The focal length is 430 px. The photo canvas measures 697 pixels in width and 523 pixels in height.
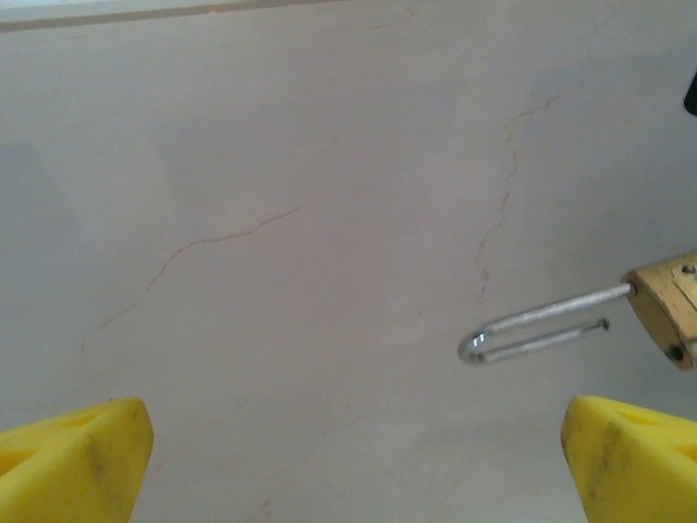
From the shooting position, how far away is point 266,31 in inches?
15.02

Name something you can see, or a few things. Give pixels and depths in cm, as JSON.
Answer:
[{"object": "padlock", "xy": [667, 306], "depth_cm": 11.7}]

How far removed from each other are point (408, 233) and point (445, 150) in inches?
3.17

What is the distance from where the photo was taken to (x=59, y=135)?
27.8cm

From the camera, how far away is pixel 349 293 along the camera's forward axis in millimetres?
208

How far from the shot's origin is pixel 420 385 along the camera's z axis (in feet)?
0.590

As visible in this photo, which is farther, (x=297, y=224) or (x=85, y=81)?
(x=85, y=81)

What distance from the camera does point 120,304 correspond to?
19.9 centimetres

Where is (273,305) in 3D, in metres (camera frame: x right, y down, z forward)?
(-0.035, 0.021, 0.202)

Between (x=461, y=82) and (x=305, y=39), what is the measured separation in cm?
14.2

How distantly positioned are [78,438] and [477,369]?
152mm

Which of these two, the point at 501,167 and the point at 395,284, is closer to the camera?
the point at 395,284

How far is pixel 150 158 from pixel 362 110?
0.479 feet

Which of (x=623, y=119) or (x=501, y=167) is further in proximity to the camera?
(x=623, y=119)

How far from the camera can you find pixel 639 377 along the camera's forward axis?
0.185 metres

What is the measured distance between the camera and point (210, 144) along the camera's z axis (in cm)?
27.7

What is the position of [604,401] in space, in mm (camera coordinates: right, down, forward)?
(52, 29, 86)

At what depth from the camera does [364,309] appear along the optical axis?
7.96 inches
